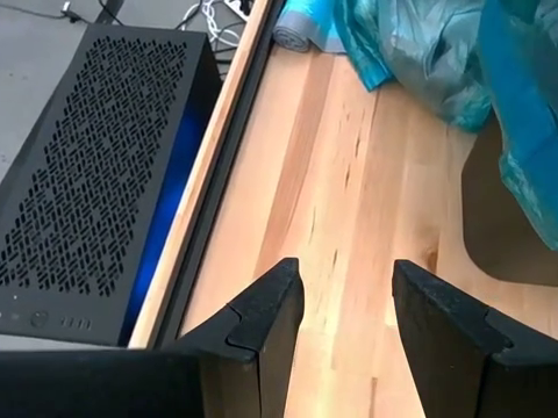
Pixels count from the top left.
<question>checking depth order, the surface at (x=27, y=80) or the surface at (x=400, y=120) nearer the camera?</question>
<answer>The surface at (x=400, y=120).</answer>
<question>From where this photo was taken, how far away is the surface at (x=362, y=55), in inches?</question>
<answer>18 in.</answer>
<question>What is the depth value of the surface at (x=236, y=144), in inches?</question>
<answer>17 in.</answer>
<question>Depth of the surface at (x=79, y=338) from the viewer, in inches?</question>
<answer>22 in.</answer>
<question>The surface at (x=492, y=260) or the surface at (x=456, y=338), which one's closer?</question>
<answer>The surface at (x=456, y=338).</answer>
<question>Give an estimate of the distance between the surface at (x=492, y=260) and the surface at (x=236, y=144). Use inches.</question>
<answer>11 in.</answer>
